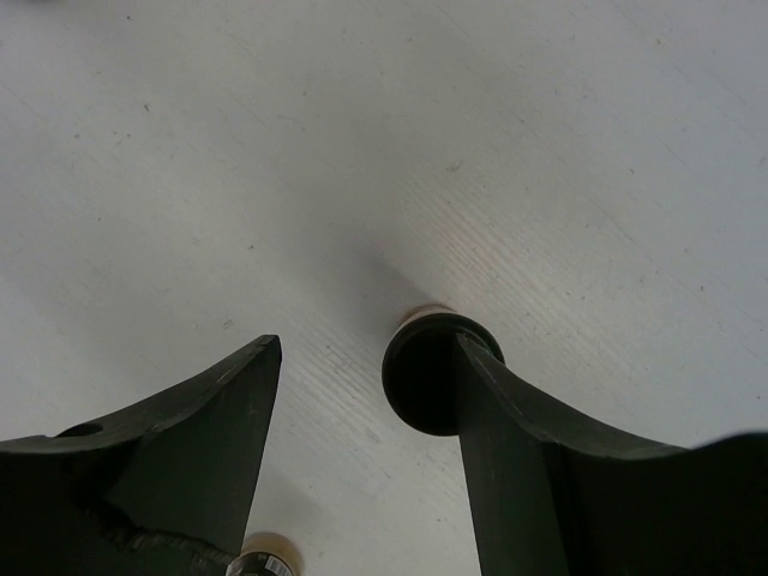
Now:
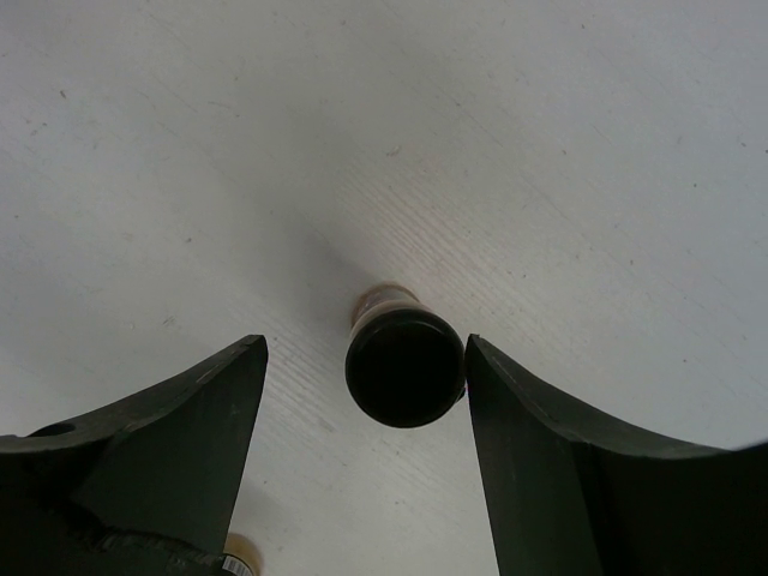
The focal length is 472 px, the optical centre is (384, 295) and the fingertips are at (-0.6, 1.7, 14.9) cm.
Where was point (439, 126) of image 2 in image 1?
[502, 142]
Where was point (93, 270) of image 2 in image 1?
[162, 272]
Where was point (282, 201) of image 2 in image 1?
[341, 212]
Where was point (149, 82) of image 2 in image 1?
[223, 96]
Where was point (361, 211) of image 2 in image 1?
[418, 225]
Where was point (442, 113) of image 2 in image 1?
[505, 129]
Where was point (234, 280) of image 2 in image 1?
[291, 287]
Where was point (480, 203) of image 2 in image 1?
[540, 221]
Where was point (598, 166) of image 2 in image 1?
[668, 186]
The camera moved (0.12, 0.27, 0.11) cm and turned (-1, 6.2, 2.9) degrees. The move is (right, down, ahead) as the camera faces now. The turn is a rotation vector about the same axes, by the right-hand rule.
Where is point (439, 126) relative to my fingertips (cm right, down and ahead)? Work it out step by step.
In image 1: (502, 142)
Lens distortion: small
Corrected for the turn = (502, 142) rotated by (1, -6.2, -2.9) degrees = (442, 132)
Shift in y = 132 - 126 = 6 px, too small to triangulate
Depth ~ 24.7 cm
Right of the camera = (x - centre x) * depth / focal length = (439 - 384) * 24.7 / 472 = 2.9 cm
Down from the camera = (y - centre y) * depth / focal length = (126 - 295) * 24.7 / 472 = -8.8 cm
From the fingertips = (right, down, depth) - fingertips = (2.9, -8.8, 24.7) - (-0.6, 1.7, 14.9) = (3.5, -10.5, 9.8) cm
Between the fingers? no
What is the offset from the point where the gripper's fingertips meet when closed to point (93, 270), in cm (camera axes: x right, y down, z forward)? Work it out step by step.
In image 1: (162, 272)
Lens distortion: small
Corrected for the turn = (162, 272) rotated by (1, -6.2, -2.9) degrees = (95, 275)
Shift in y = 275 - 270 = 5 px, too small to triangulate
Depth ~ 24.5 cm
Right of the camera ~ -15.3 cm
Down from the camera ~ -1.3 cm
From the fingertips = (right, down, depth) - fingertips = (-15.3, -1.3, 24.5) - (-0.6, 1.7, 14.9) = (-14.7, -3.0, 9.6) cm
Between the fingers? no
